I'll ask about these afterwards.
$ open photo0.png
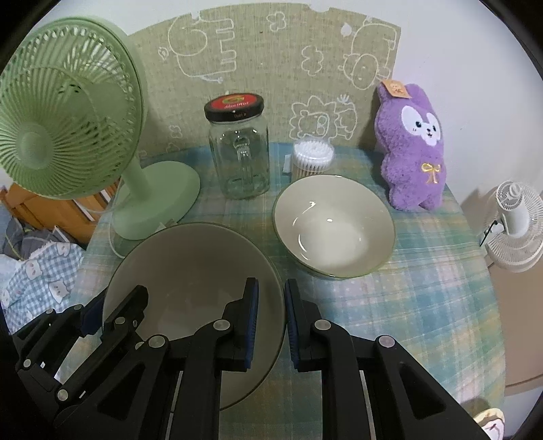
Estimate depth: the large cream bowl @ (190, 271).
6.1 inches.
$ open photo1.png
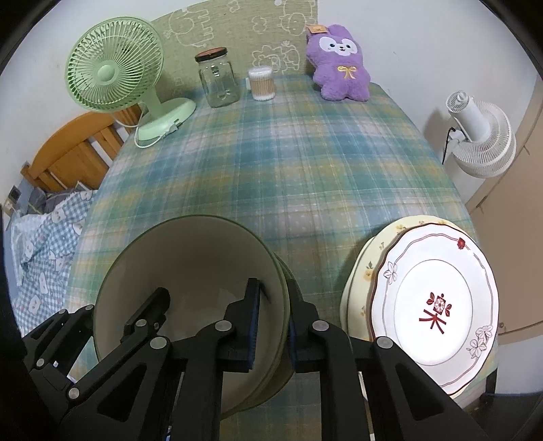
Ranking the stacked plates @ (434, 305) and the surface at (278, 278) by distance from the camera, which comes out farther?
The stacked plates @ (434, 305).
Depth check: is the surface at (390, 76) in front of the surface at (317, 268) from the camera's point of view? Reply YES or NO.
NO.
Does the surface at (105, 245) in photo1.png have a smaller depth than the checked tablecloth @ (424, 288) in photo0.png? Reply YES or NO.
NO.
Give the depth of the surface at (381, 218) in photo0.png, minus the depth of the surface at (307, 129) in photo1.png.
-5.3 inches.
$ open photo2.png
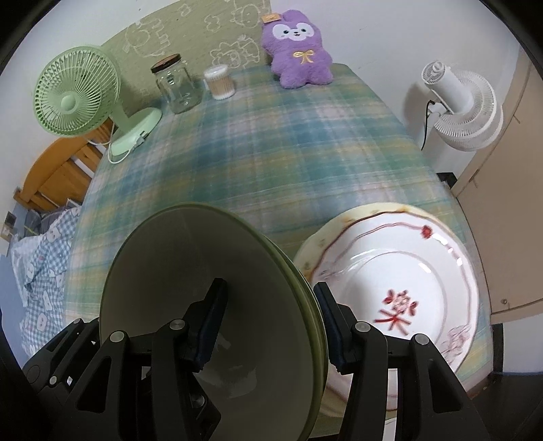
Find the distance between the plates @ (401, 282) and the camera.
6.6 inches.
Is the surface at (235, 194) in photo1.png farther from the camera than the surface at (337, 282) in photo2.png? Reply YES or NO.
YES.
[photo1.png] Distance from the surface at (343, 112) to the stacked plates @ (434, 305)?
15.0 inches.
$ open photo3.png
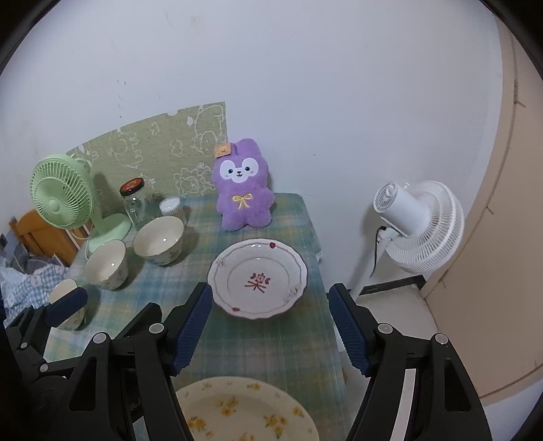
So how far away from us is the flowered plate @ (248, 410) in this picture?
7.9 inches.
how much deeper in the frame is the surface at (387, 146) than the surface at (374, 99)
3.7 inches.
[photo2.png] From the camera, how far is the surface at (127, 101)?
16.9 inches.
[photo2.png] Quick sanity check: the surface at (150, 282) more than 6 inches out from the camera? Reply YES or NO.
NO.
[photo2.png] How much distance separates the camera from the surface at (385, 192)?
9.3 inches.
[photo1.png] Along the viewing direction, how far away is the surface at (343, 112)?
14.1 inches.
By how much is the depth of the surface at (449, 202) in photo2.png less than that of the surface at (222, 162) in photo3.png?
10.2 inches.
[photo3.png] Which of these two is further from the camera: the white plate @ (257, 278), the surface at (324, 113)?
The surface at (324, 113).
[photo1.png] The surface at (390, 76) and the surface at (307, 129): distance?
16.3 inches.
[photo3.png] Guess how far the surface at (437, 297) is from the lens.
35.5 inches.
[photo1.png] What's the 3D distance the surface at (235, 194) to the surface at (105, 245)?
9.4 inches.
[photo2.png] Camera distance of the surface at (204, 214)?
3.4 inches.
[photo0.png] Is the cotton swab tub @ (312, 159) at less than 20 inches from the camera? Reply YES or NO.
YES.
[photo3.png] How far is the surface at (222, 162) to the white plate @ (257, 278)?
11.1 inches.
